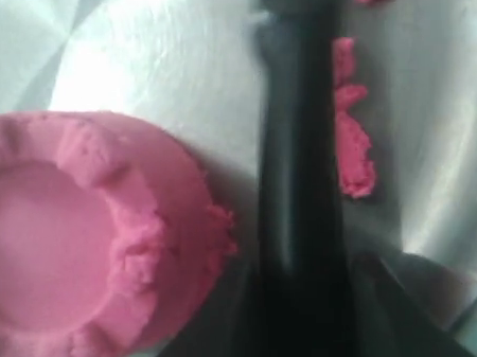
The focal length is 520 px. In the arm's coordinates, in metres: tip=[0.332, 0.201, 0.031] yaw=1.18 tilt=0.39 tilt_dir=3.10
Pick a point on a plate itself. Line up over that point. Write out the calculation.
Plate itself: pixel (443, 111)
Going straight down, the gripper lands at: (290, 317)
Offset right in the image ~ 0.036 m
Offset up in the image ~ 0.049 m
Image right, in the arm's axes = (cos(yaw), sin(yaw)) = (cos(1.18), sin(1.18)) = (0.381, 0.925)
Image up, in the arm's axes = (-sin(yaw), cos(yaw)) = (-0.925, 0.381)
Move = offset right * image right + offset up * image up = 0.036 * (0.381, 0.925) + 0.049 * (-0.925, 0.381) = (-0.032, 0.052) m
Target = tip + move = (0.332, 0.201) + (-0.032, 0.052) = (0.300, 0.253) m
Length of the move = sqrt((-0.032)**2 + 0.052**2) = 0.061 m
Already lined up (within 0.02 m)? 0.061 >= 0.02, so no
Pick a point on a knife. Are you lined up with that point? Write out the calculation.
Knife: pixel (300, 164)
Going straight down, the gripper lands at: (290, 317)
Offset right in the image ~ 0.003 m
Offset up in the image ~ 0.035 m
Image right, in the arm's axes = (cos(yaw), sin(yaw)) = (cos(1.18), sin(1.18)) = (0.381, 0.925)
Image up, in the arm's axes = (-sin(yaw), cos(yaw)) = (-0.925, 0.381)
Move = offset right * image right + offset up * image up = 0.003 * (0.381, 0.925) + 0.035 * (-0.925, 0.381) = (-0.031, 0.016) m
Target = tip + move = (0.332, 0.201) + (-0.031, 0.016) = (0.301, 0.217) m
Length of the move = sqrt((-0.031)**2 + 0.016**2) = 0.035 m
Lined up (within 0.02 m)? 0.035 >= 0.02, so no
